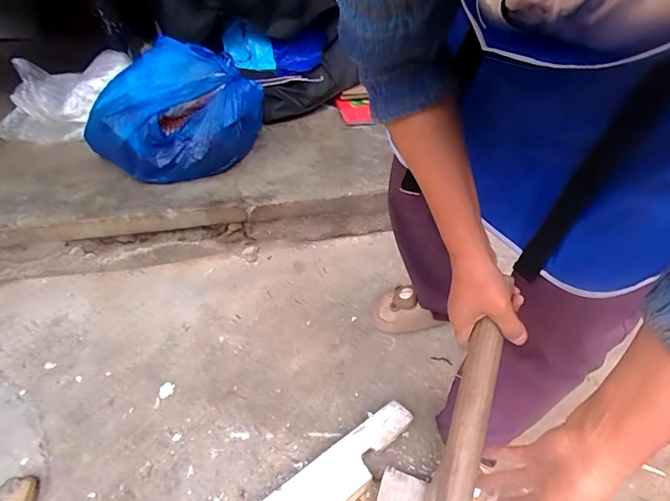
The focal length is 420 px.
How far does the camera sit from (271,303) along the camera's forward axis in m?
1.019

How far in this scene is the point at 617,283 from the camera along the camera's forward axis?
0.456 meters

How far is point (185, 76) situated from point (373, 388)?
0.844m

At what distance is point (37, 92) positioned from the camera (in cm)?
113.4

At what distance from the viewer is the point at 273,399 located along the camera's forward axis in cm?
84.0

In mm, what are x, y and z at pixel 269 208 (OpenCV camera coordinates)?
(-166, -105, 1055)

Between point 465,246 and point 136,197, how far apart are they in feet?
2.926

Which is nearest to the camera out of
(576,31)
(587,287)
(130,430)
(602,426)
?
(576,31)

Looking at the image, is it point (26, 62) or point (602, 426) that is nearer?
point (602, 426)

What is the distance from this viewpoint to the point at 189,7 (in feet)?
4.411

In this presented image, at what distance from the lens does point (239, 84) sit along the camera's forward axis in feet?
3.345

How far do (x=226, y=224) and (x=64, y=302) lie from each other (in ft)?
1.393

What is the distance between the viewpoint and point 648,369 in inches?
11.90

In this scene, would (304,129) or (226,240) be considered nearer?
(226,240)

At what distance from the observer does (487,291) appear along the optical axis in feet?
1.301

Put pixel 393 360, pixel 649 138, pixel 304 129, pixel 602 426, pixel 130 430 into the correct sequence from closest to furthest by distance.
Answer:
pixel 602 426, pixel 649 138, pixel 130 430, pixel 393 360, pixel 304 129

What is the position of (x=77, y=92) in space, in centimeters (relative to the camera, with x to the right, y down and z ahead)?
(-70.0, -43.0, 113.5)

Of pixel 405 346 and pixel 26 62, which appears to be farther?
pixel 26 62

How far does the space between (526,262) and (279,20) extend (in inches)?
50.48

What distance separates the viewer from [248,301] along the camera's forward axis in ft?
3.340

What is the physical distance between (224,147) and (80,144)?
44.6cm

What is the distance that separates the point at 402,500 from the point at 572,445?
452 mm

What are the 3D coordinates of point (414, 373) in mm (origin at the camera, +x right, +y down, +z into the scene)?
(173, 269, 908)
